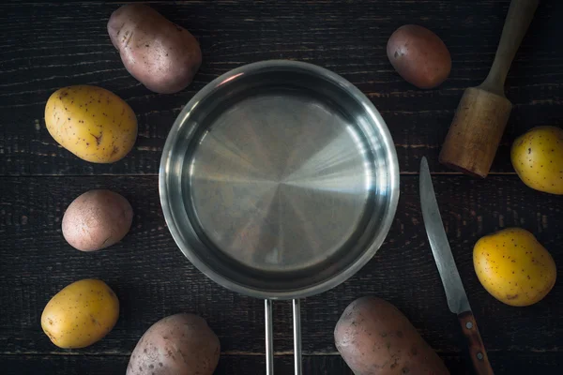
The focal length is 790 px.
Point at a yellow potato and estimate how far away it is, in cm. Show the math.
Location: (91, 123)
Endpoints: (47, 102), (134, 142)
Size in pixels = sqrt((134 - 47)**2 + (142 - 102)**2) = 96 px
Physical size ~ 8.4 cm
Distance = focal length * physical size / size in pixels = 790 * 8.4 / 96 = 69.1 cm
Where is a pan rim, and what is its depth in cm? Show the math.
Location: (352, 264)
Endpoints: (159, 184), (397, 180)
Size in pixels = sqrt((397 - 159)**2 + (184 - 180)**2) = 238 px
Physical size ~ 20.4 cm
Distance = focal length * physical size / size in pixels = 790 * 20.4 / 238 = 67.7 cm
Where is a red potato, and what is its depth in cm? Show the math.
Location: (154, 48)
Endpoints: (114, 11), (190, 82)
Size in pixels = sqrt((190 - 114)**2 + (82 - 11)**2) = 104 px
Physical size ~ 9.1 cm
Distance = focal length * physical size / size in pixels = 790 * 9.1 / 104 = 69.1 cm
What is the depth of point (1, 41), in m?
0.75
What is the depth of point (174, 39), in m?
0.70
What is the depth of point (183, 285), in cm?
73.4
